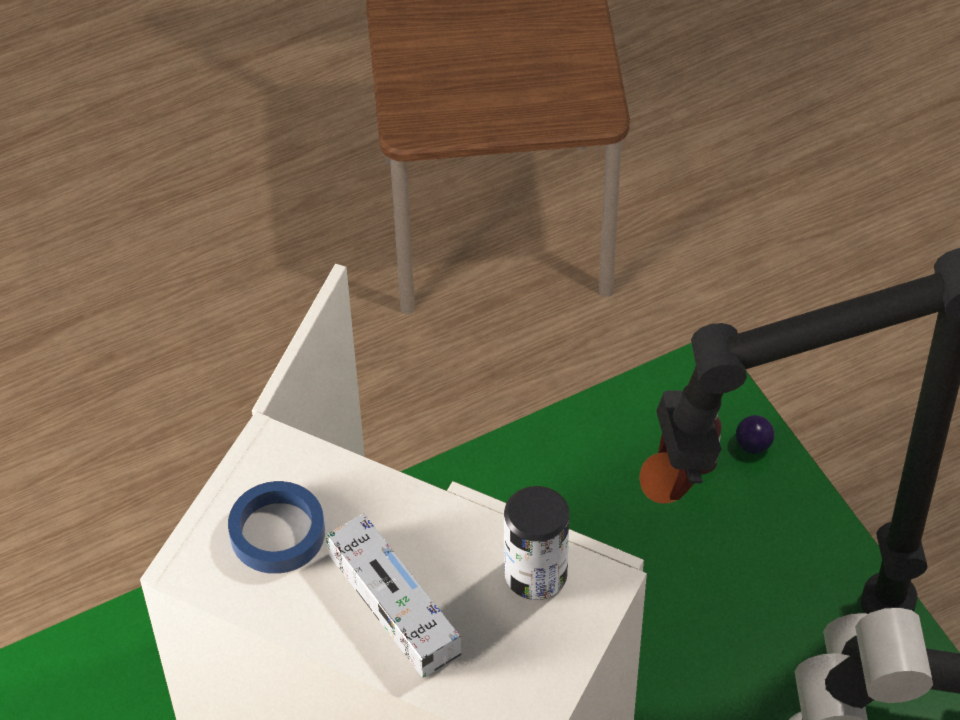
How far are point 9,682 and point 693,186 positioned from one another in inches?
74.36

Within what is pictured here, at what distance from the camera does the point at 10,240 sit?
4.351 metres

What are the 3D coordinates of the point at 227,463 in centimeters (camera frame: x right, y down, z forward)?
(-27.5, 11.3, 242.7)

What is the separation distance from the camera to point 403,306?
13.814 ft

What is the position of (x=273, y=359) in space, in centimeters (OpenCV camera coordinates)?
(-38.6, -0.1, 416.7)

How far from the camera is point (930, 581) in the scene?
3858 millimetres

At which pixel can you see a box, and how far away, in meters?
[394,595], 2.279 meters

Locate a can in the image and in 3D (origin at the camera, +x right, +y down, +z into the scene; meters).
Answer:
[536, 542], at (0.056, 0.182, 2.226)

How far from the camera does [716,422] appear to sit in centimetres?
318.0

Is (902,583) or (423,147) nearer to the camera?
(902,583)

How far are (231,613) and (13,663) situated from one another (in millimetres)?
878

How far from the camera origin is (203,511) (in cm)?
239.0

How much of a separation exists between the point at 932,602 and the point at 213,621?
1847 mm

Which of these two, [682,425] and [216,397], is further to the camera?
[216,397]

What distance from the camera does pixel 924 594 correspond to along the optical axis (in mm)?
3843

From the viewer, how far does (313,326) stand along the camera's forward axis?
254.4 cm

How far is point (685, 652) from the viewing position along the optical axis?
3083 mm

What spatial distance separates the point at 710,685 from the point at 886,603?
271 millimetres

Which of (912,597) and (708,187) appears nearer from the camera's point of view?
(912,597)
